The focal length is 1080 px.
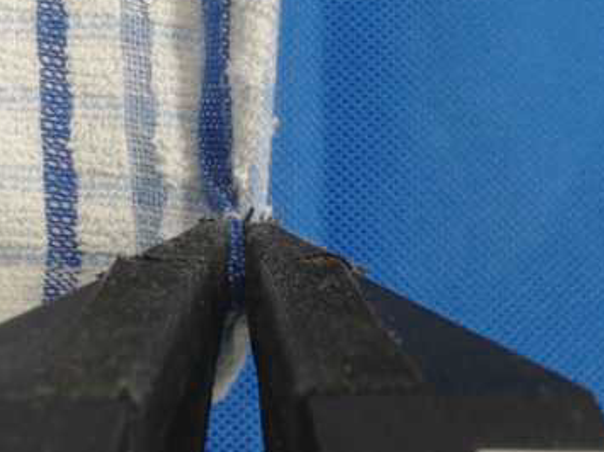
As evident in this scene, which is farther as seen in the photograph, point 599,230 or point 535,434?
point 599,230

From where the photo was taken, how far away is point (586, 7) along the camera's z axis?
8.46 inches

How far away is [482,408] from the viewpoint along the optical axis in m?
0.08

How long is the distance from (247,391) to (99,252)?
0.04 metres

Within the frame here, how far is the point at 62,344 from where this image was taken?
3.81 inches

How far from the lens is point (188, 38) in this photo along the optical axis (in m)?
0.18

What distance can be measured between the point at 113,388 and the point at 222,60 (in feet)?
0.32

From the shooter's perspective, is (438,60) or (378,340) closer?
(378,340)

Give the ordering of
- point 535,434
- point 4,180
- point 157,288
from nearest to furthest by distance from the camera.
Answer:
point 535,434 < point 157,288 < point 4,180

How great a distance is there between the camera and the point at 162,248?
5.26 inches

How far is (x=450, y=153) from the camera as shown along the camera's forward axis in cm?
20.2

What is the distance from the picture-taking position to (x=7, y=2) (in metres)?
0.17

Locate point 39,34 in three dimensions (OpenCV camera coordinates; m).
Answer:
(-0.042, -0.031, 0.172)

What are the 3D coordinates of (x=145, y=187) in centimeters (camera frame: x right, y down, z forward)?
(-2.5, -0.6, 17.2)

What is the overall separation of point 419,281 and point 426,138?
1.04 inches

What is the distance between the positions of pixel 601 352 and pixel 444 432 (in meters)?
0.14

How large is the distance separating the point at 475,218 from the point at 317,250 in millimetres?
70

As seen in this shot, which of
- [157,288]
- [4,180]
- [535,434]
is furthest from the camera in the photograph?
[4,180]

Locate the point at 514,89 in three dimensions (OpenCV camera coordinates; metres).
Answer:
(0.040, -0.026, 0.208)

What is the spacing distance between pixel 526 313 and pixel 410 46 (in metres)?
0.05

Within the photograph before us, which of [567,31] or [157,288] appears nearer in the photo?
[157,288]

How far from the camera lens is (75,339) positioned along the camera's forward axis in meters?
0.10

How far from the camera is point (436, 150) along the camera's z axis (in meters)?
0.20
